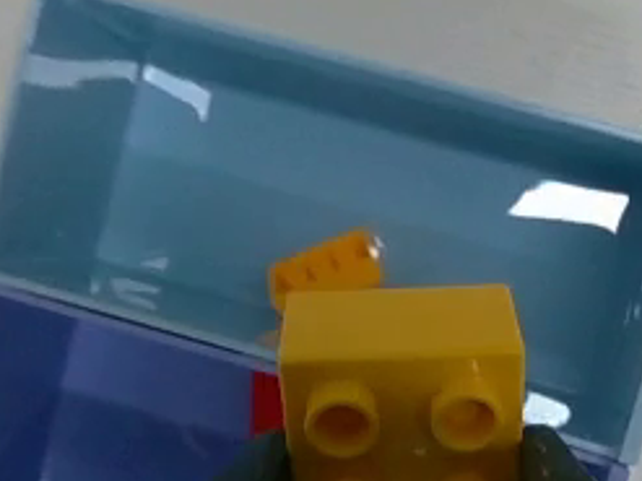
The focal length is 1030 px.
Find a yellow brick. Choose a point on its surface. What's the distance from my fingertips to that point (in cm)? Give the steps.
Where the fingertips would meet: pixel (411, 449), depth: about 14.9 cm
Yellow brick: pixel (398, 375), depth: about 13.3 cm
Forward = object depth - fingertip depth = 13.3 - 14.9 = -1.6 cm
Right of the fingertips: about -0.1 cm
Down from the fingertips: about -1.2 cm
Total distance = sqrt(forward^2 + right^2 + down^2) = sqrt((-1.6)^2 + (-0.1)^2 + (-1.2)^2) = 2.0 cm
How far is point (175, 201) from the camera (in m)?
0.311
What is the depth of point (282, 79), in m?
0.298
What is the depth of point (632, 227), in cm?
30.0
